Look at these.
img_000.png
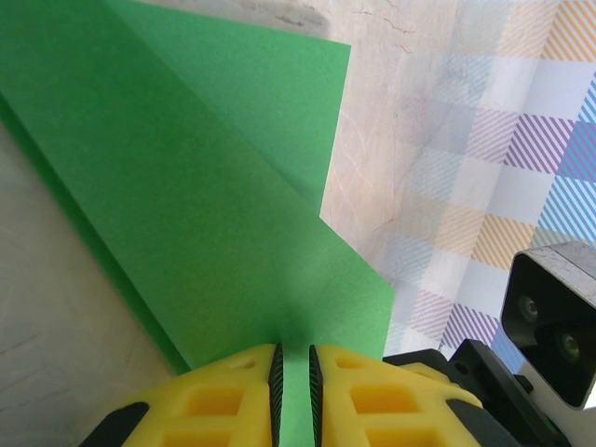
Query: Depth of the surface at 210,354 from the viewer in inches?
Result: 3.5 inches
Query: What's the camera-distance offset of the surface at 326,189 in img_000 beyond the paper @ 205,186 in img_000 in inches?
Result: 1.8 inches
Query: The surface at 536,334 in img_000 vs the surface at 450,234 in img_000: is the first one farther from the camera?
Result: no
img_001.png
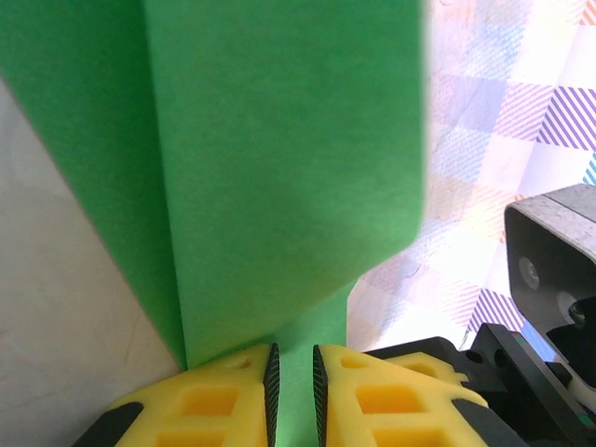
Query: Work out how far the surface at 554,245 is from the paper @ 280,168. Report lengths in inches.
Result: 3.2 inches
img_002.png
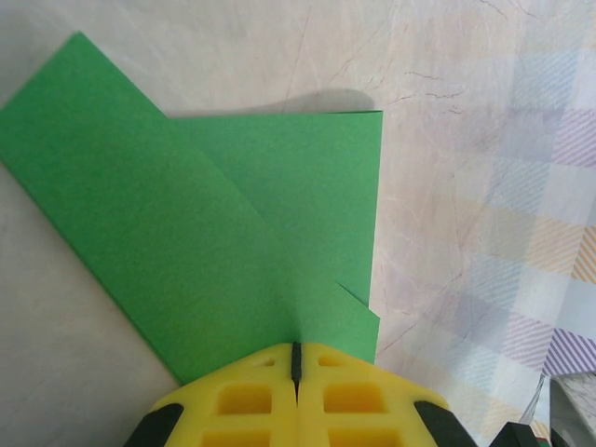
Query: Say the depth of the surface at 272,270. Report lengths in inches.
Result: 3.2 inches
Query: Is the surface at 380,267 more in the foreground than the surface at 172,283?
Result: no
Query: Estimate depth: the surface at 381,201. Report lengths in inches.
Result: 4.3 inches
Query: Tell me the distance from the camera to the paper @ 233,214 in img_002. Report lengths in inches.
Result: 2.7 inches
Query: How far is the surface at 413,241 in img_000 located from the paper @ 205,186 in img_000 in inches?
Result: 7.7 inches
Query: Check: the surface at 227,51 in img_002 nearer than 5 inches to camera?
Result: yes
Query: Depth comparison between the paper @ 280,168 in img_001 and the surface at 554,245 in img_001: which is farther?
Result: the surface at 554,245 in img_001
